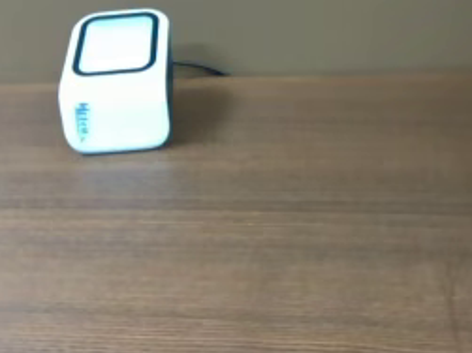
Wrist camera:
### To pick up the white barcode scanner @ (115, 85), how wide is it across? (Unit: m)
about 0.092 m

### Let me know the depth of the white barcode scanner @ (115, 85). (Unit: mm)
about 501 mm

